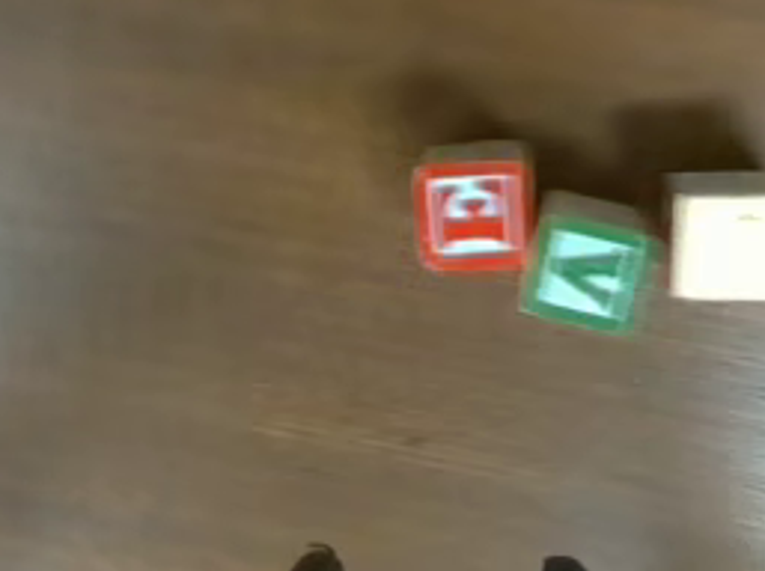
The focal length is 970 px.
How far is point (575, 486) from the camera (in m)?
0.32
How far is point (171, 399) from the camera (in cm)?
32.3
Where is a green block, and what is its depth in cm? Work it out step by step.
Position in the image: (593, 257)
Endpoints: (577, 324), (605, 205)
Apparent size = sqrt((605 - 577)**2 + (324 - 205)**2) = 122 px
Real size ~ 3.4 cm
Distance = focal length * real size / apparent size = 970 * 3.4 / 122 = 27.0 cm
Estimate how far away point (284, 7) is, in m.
0.28
